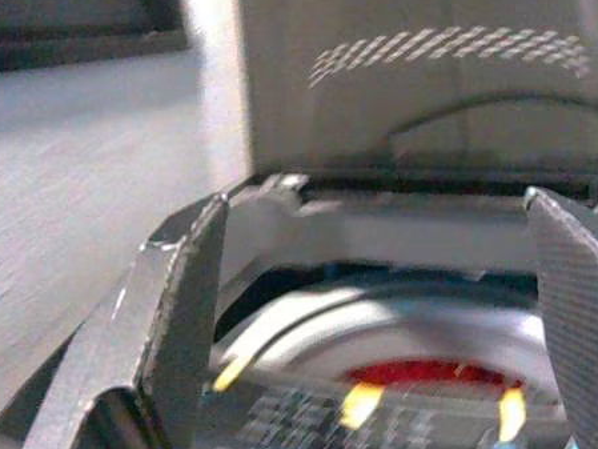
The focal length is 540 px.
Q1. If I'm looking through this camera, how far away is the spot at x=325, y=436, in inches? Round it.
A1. 10in.

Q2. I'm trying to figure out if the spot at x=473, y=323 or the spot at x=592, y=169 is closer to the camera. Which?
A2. The spot at x=592, y=169.

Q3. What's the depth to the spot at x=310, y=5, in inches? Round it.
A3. 21in.

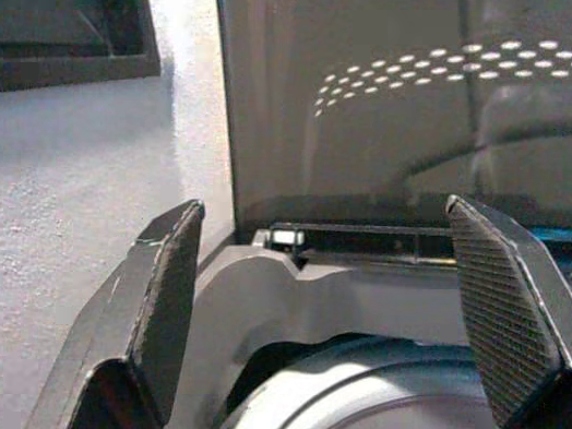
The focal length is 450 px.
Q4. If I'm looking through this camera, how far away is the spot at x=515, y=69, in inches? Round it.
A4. 12in.

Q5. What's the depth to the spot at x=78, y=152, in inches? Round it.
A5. 16in.

